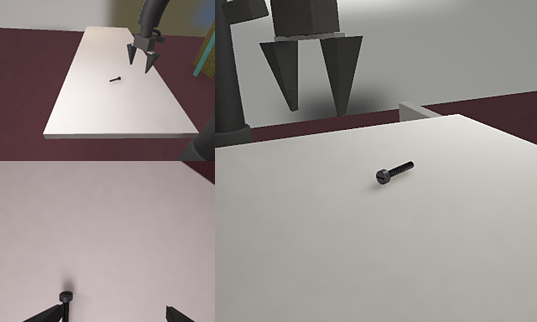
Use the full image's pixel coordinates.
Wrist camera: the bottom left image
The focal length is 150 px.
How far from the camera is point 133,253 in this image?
20.9 centimetres

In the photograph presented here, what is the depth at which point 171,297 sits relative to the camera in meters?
0.21

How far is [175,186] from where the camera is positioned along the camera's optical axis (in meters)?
0.19

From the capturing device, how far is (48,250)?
226 millimetres

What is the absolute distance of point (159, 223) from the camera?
0.20m

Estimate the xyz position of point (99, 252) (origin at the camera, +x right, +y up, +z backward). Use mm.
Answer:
(-10, -17, -216)

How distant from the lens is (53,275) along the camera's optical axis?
22.9 centimetres

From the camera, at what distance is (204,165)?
99.5 cm

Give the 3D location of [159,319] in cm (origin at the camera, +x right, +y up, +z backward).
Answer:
(8.0, -11.9, -21.5)

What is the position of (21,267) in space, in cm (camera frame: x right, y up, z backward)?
(-12.8, -3.9, -23.5)

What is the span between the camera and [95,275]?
0.22 metres

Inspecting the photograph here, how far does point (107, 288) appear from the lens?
0.22 m

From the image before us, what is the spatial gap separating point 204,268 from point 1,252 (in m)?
0.30
